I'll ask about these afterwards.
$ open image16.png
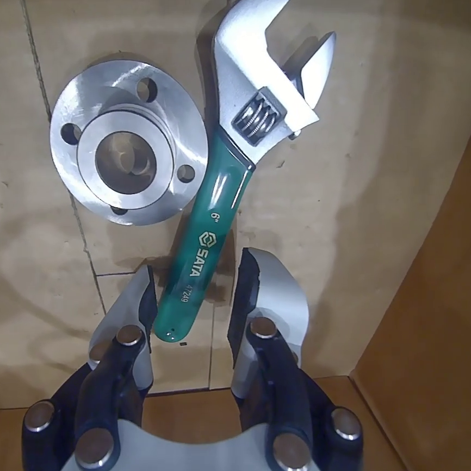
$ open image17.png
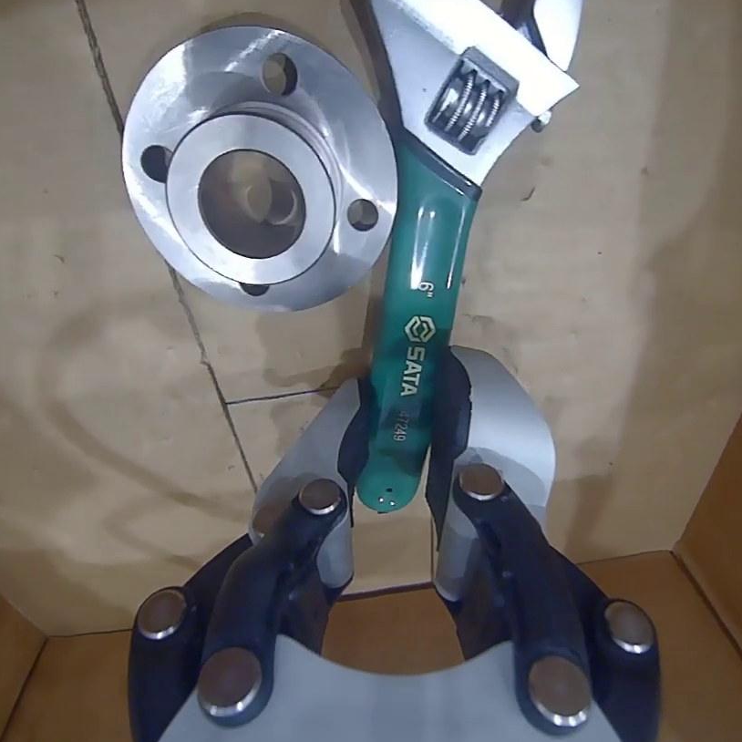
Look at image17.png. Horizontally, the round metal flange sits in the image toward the left.
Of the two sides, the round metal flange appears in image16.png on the left.
